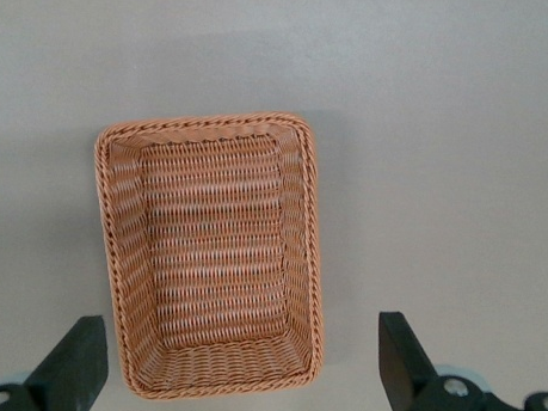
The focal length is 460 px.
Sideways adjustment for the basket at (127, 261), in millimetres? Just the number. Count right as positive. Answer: -158
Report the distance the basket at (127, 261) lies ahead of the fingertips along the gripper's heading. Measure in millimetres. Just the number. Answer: 369
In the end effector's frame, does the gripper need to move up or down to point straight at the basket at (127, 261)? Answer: down
